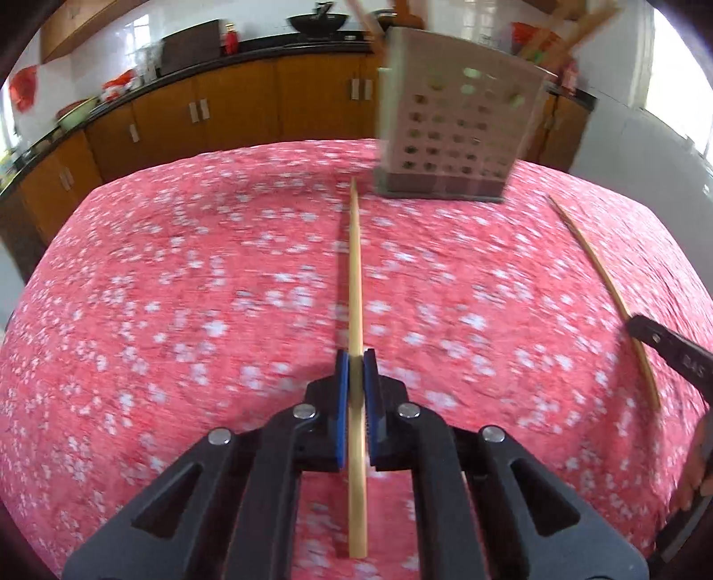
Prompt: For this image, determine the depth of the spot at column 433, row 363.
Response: about 0.135 m

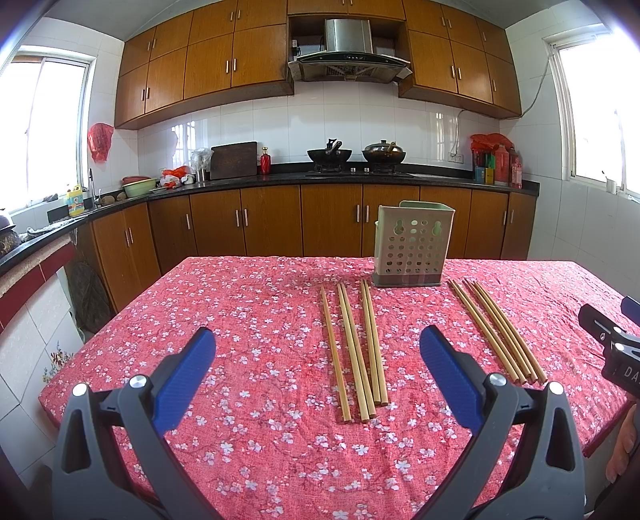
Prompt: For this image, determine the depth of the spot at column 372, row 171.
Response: about 1.681 m

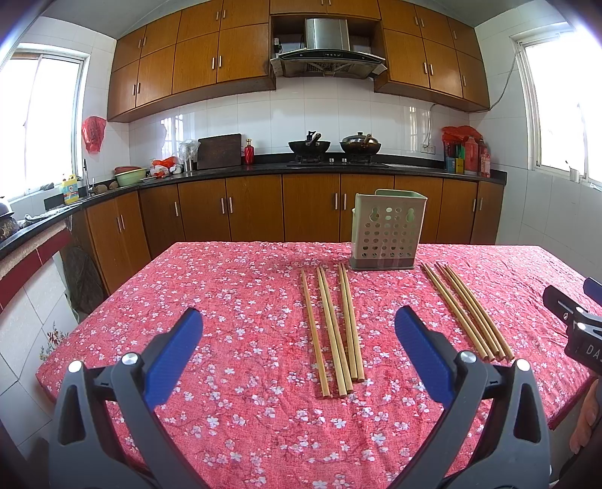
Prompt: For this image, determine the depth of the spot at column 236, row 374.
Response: about 0.217 m

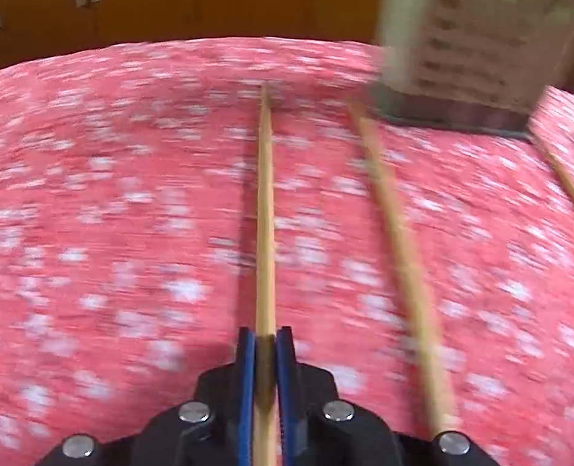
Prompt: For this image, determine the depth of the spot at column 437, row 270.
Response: about 0.161 m

